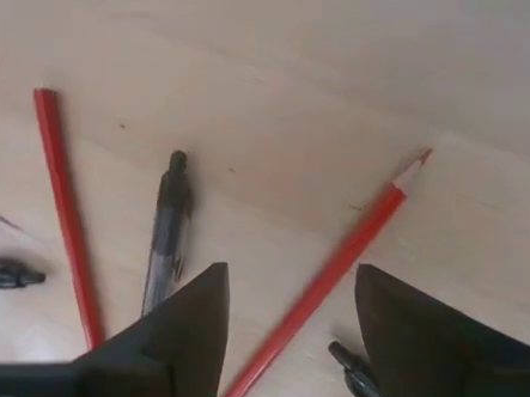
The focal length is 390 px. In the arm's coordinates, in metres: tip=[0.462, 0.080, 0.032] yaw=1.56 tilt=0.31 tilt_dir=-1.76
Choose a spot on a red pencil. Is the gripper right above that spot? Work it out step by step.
Red pencil: pixel (345, 255)
Spot straight below the gripper: (321, 233)
Error right in the image ~ 0.009 m
Error up in the image ~ -0.007 m
Image right, in the arm's axes = (cos(yaw), sin(yaw)) = (cos(1.56), sin(1.56)) = (0.011, 1.000)
Image up, in the arm's axes = (-sin(yaw), cos(yaw)) = (-1.000, 0.011)
Move = error right * image right + error up * image up = 0.009 * (0.011, 1.000) + (-0.007) * (-1.000, 0.011) = (0.007, 0.009) m
Target = tip + move = (0.462, 0.080) + (0.007, 0.009) = (0.469, 0.089) m
Length of the move = sqrt(0.007**2 + 0.009**2) = 0.011 m
Lined up (within 0.02 m)? 0.011 < 0.02, so yes
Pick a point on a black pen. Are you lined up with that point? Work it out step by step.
Black pen: pixel (175, 195)
Spot straight below the gripper: (321, 233)
Error right in the image ~ -0.054 m
Error up in the image ~ 0.012 m
Image right, in the arm's axes = (cos(yaw), sin(yaw)) = (cos(1.56), sin(1.56)) = (0.011, 1.000)
Image up, in the arm's axes = (-sin(yaw), cos(yaw)) = (-1.000, 0.011)
Move = error right * image right + error up * image up = -0.054 * (0.011, 1.000) + 0.012 * (-1.000, 0.011) = (-0.013, -0.054) m
Target = tip + move = (0.462, 0.080) + (-0.013, -0.054) = (0.449, 0.026) m
Length of the move = sqrt((-0.013)**2 + (-0.054)**2) = 0.056 m
Lined up (within 0.02 m)? 0.056 >= 0.02, so no
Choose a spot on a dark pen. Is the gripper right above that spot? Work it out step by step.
Dark pen: pixel (2, 274)
Spot straight below the gripper: (321, 233)
Error right in the image ~ -0.148 m
Error up in the image ~ -0.032 m
Image right, in the arm's axes = (cos(yaw), sin(yaw)) = (cos(1.56), sin(1.56)) = (0.011, 1.000)
Image up, in the arm's axes = (-sin(yaw), cos(yaw)) = (-1.000, 0.011)
Move = error right * image right + error up * image up = -0.148 * (0.011, 1.000) + (-0.032) * (-1.000, 0.011) = (0.030, -0.148) m
Target = tip + move = (0.462, 0.080) + (0.030, -0.148) = (0.492, -0.068) m
Length of the move = sqrt(0.030**2 + (-0.148)**2) = 0.151 m
Lined up (within 0.02 m)? 0.151 >= 0.02, so no
